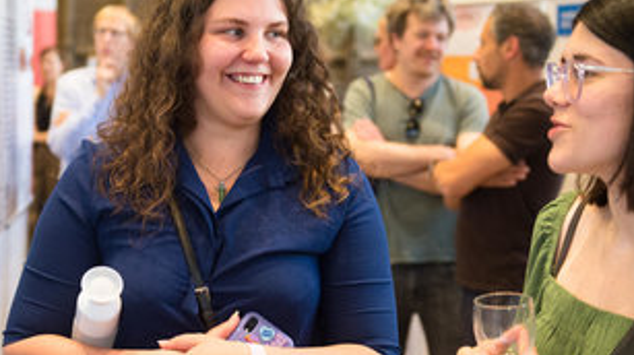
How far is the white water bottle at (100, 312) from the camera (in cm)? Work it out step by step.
Opposite edges: (105, 266), (92, 347)
Physical size ≈ 13.5 cm
Size in pixels = sqrt((105 - 92)^2 + (347 - 266)^2) = 82 px
Focal length ≈ 930 px
Distance from the camera = focal length * physical size / size in pixels = 930 * 13.5 / 82 = 153.1 cm
